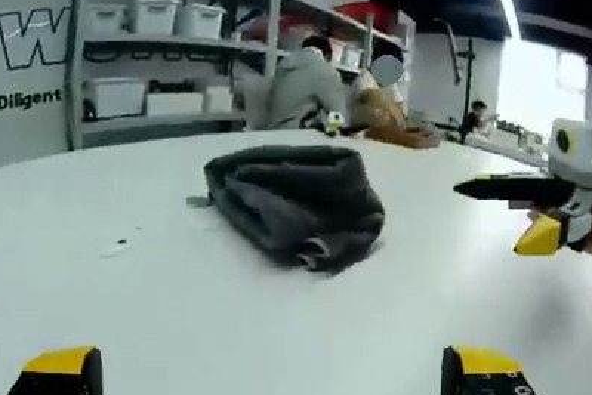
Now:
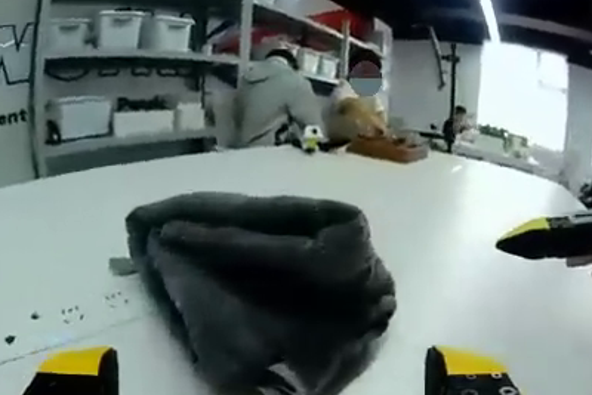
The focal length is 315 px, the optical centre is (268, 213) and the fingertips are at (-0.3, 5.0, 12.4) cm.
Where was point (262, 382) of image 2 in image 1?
[302, 251]
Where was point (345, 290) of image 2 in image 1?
[350, 201]
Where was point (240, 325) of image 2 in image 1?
[292, 216]
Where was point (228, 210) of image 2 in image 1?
[281, 155]
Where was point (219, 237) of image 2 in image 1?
[278, 169]
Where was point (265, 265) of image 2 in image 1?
[310, 182]
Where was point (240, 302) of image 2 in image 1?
[292, 203]
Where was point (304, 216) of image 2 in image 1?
[329, 154]
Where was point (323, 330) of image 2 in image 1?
[338, 222]
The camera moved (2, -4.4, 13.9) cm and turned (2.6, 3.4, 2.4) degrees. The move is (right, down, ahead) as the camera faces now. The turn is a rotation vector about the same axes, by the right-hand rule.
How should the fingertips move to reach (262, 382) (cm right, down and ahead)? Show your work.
Same point in image 1: (302, 251)
Lens distortion: too large to triangulate
Depth by eye ≈ 15.5 cm
Right of the camera ≈ -0.3 cm
Down from the camera ≈ 9.3 cm
From the fingertips = (right, down, depth) - fingertips = (-0.3, 9.3, 15.5) - (-0.3, 5.0, 12.4) = (0.0, 4.3, 3.1) cm
Between the fingers? no
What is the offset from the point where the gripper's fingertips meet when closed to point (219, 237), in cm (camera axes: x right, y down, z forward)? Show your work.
Same point in image 1: (278, 169)
Lens distortion: small
With the camera's turn undone = (278, 169) rotated by (-2.6, -3.4, -2.4) degrees = (258, 184)
Parallax in y = 184 - 237 = -53 px
Pixels from centre = 184 - 213 = -29 px
Depth = (focal length * move down - pixels from centre * move ahead) / parallax = (315 * (-4.4) - (-29) * 13.9) / (-53) = (-1386 - (-403.1)) / (-53) = -982.9 / (-53) = 18.5 cm
Right of the camera = (x - centre x) * depth / focal length = (219 - 268) * 18.5 / 315 = -2.9 cm
Down from the camera = (y - centre y) * depth / focal length = (237 - 213) * 18.5 / 315 = 1.4 cm
From the fingertips = (right, down, depth) - fingertips = (-2.9, 1.4, 18.5) - (-0.3, 5.0, 12.4) = (-2.6, -3.6, 6.1) cm
Between the fingers? no
